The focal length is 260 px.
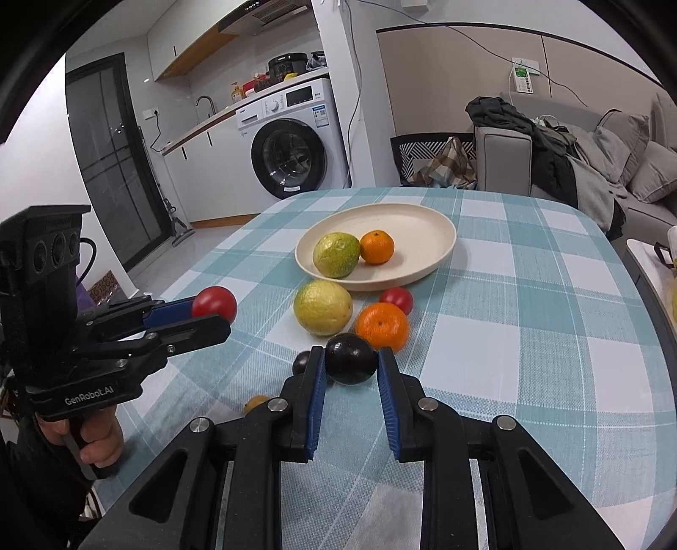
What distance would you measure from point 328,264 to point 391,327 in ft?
0.356

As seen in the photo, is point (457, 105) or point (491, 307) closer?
point (491, 307)

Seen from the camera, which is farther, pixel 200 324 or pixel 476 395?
pixel 476 395

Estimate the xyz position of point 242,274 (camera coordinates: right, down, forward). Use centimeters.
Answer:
(-15.7, -2.6, 35.3)

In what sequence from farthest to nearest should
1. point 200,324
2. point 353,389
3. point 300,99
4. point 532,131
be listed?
point 300,99
point 532,131
point 353,389
point 200,324

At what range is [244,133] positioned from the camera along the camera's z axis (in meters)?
1.189

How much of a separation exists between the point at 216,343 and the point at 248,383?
0.253 feet

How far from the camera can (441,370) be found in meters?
0.182

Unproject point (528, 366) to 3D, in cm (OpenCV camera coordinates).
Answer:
(13.8, 5.8, 16.3)

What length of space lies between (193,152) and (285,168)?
90.8 cm

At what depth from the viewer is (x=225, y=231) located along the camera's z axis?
184.0 cm

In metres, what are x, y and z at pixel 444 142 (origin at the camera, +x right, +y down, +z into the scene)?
(0.570, -0.920, 1.330)

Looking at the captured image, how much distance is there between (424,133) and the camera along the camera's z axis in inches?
53.83

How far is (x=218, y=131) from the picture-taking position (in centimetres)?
132.1

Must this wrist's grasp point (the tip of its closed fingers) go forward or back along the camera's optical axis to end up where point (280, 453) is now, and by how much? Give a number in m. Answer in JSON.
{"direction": "back", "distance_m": 0.064}

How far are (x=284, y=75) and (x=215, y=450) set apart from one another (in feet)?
5.617

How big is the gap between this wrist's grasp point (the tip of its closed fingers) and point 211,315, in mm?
89

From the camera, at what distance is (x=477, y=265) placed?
10.56 inches

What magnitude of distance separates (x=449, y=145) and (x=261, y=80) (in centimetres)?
120.9

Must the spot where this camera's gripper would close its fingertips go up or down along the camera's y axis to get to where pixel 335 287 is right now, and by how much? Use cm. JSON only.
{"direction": "up", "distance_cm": 4.1}

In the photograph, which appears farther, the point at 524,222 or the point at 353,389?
the point at 524,222

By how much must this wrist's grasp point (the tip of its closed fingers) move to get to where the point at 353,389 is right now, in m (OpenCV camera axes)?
(0.001, 0.036, 0.056)

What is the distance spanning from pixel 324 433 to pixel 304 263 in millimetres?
196

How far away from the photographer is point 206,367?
0.225 metres

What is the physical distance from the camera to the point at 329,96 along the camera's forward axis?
96.2 centimetres

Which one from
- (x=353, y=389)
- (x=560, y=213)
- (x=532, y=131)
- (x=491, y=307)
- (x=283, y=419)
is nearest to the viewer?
(x=283, y=419)

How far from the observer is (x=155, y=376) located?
0.223 m
